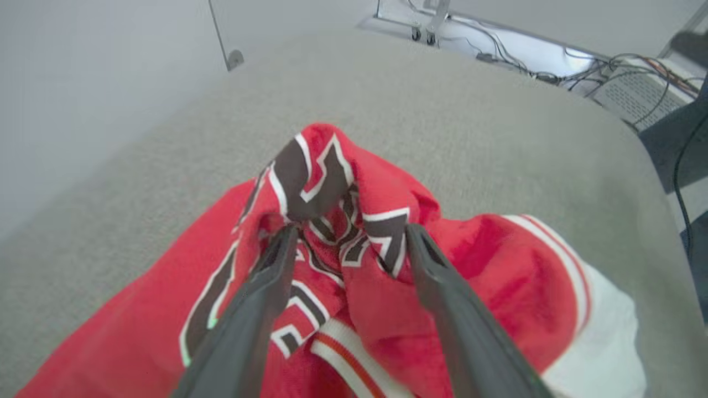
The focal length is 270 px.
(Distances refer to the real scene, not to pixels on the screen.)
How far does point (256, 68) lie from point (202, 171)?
0.508ft

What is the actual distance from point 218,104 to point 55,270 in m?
0.174

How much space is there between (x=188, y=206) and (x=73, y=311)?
8.3cm

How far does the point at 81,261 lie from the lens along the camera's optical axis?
16.2 cm

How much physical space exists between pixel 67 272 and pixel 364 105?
25.1cm

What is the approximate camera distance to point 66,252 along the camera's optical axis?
16.5 cm

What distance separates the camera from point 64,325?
139mm

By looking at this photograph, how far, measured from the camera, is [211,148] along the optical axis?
0.221 metres

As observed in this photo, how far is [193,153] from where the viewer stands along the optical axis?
218 mm

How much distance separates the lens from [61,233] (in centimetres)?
17.3

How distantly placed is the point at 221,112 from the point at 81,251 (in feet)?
0.491

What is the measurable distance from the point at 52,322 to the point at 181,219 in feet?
0.279

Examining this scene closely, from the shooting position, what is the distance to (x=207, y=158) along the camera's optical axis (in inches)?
8.42

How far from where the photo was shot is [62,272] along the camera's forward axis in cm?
15.8

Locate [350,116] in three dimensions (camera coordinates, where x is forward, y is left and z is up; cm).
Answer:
(25.2, 0.2, 7.0)

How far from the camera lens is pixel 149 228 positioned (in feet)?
0.577

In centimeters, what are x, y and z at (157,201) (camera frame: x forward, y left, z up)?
(18.9, 13.8, -0.7)

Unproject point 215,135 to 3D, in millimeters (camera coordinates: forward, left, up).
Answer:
(231, 116, 48)
